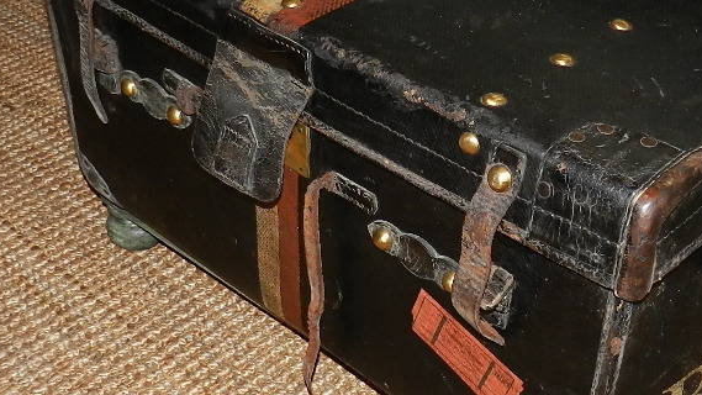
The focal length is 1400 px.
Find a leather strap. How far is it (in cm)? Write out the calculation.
Location: (317, 256)
Edges: (304, 386), (334, 173)
Span in the image = sqrt((334 - 304)**2 + (386 - 173)**2) = 215 px
Actual span ~ 18.7 cm
Depth = focal length * actual span / span in the image = 1400 * 18.7 / 215 = 121.8 cm
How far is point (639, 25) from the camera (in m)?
1.168
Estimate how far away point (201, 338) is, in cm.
150.1
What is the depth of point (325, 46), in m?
1.143
